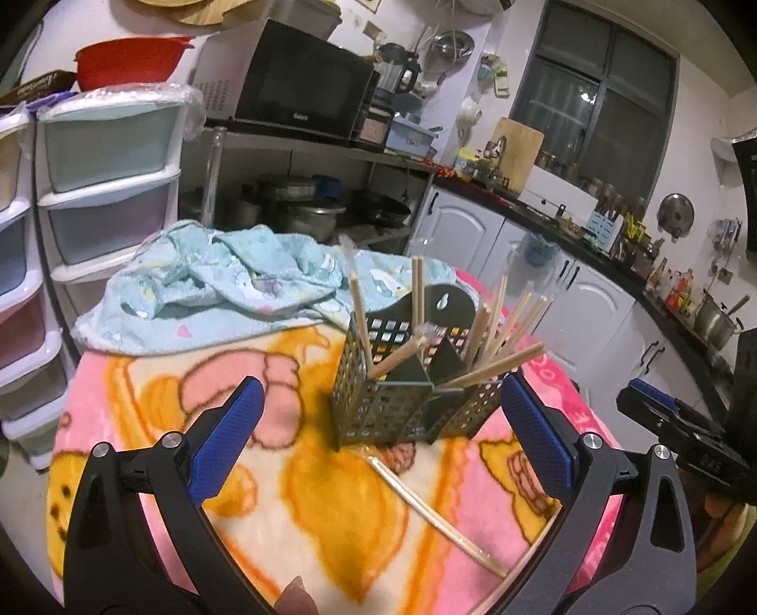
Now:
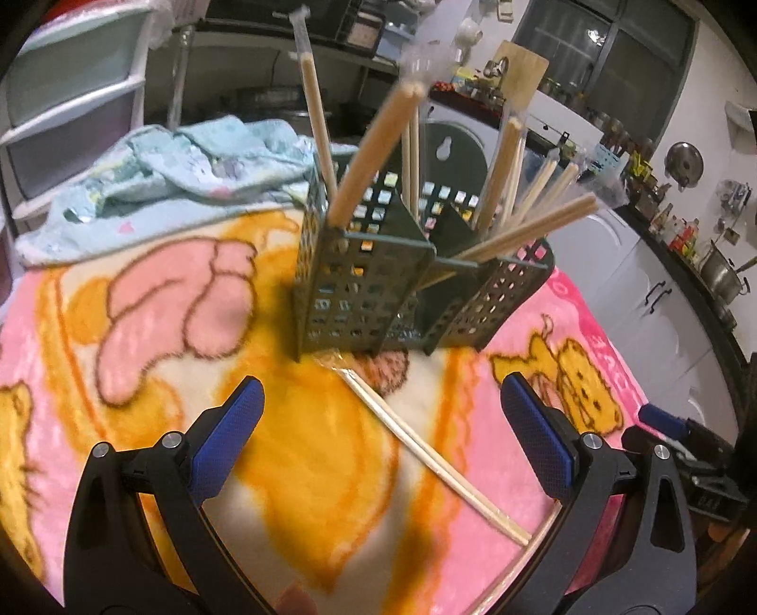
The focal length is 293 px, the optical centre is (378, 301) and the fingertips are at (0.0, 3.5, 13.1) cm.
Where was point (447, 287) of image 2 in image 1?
[444, 400]
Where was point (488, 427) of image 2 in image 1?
[475, 495]
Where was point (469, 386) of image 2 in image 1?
[461, 466]
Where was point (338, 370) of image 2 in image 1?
[366, 457]
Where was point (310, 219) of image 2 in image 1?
[351, 366]
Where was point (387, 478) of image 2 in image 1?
[401, 528]
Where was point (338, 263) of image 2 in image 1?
[371, 397]
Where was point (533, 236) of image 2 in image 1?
[502, 370]
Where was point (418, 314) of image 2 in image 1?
[423, 417]
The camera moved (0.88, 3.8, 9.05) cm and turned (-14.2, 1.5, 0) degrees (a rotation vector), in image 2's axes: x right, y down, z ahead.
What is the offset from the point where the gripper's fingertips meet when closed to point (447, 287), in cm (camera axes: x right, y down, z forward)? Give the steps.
In image 1: (444, 400)
Lens distortion: too large to triangulate
Estimated depth ≈ 19.5 cm
Right of the camera = (x − centre x) × depth ÷ focal length = (447 − 378) × 19.5 ÷ 293 = 4.6 cm
Down from the camera = (y − centre y) × depth ÷ focal length = (287 − 301) × 19.5 ÷ 293 = -0.9 cm
From the fingertips = (right, down, depth) − fingertips = (4.6, -0.9, 19.5) − (0.0, 3.5, 13.1) = (4.6, -4.4, 6.4) cm
Between the fingers? no
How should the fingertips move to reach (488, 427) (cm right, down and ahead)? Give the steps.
In image 1: (475, 495)
Lens distortion: too large to triangulate
Estimated depth ≈ 20.6 cm
Right of the camera ≈ 8.8 cm
Down from the camera ≈ 10.1 cm
From the fingertips = (right, down, depth) − fingertips = (8.8, 10.1, 20.6) − (0.0, 3.5, 13.1) = (8.8, 6.6, 7.5) cm
Between the fingers? no
